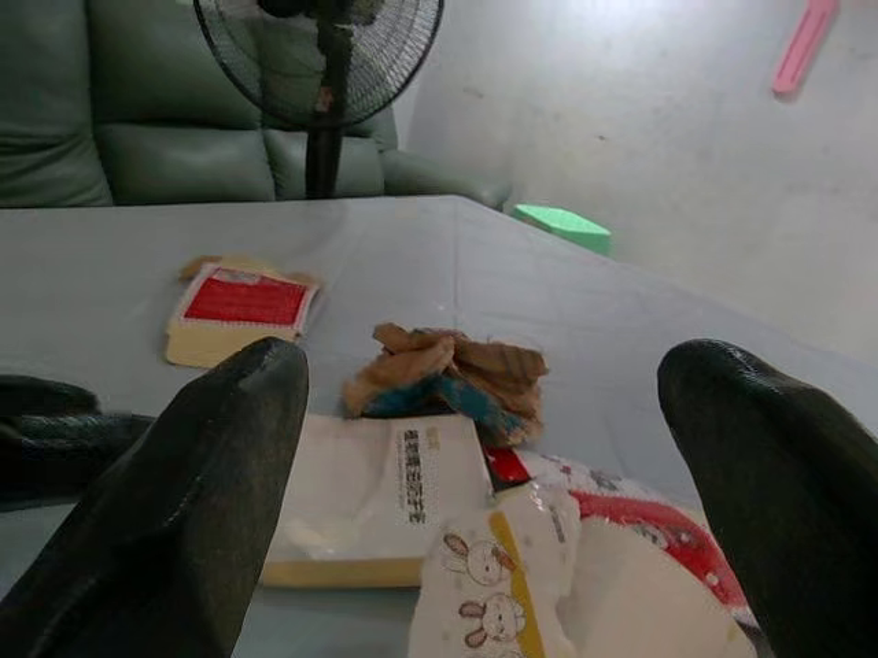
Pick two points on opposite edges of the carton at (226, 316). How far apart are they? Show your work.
Real size ≈ 8.6 cm
Edge pixels: (178, 304), (300, 335)
Size in pixels = sqrt((300 - 178)^2 + (335 - 304)^2) = 126 px
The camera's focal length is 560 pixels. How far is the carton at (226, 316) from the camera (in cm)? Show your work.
Depth = focal length * real size / size in pixels = 560 * 8.6 / 126 = 38.2 cm
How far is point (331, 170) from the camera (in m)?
0.960
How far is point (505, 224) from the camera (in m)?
0.816
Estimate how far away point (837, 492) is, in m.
0.063
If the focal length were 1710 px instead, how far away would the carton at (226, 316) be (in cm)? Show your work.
Depth = focal length * real size / size in pixels = 1710 * 8.6 / 126 = 116.7 cm
